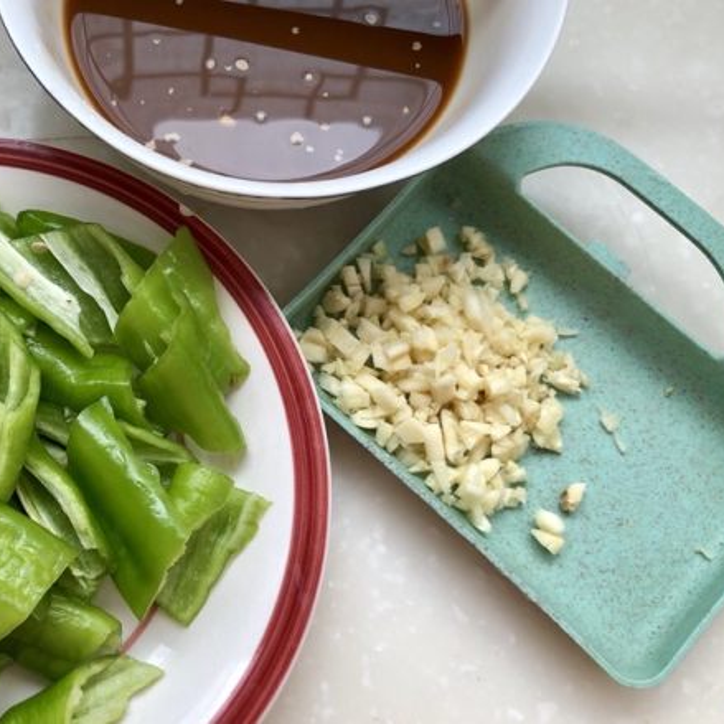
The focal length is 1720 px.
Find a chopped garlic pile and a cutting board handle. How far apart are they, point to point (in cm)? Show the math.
Chopped garlic pile: pixel (444, 366), depth ≈ 51.2 cm
Cutting board handle: pixel (678, 211), depth ≈ 52.5 cm
Gap across the image ≈ 8.7 cm
Depth gap = 52.5 − 51.2 = 1.3 cm
Distance = √(gap across the image² + depth gap²) = √(8.7² + 1.3²) = 8.8 cm
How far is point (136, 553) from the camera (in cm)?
46.3
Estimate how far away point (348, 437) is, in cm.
52.6
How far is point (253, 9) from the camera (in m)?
0.521
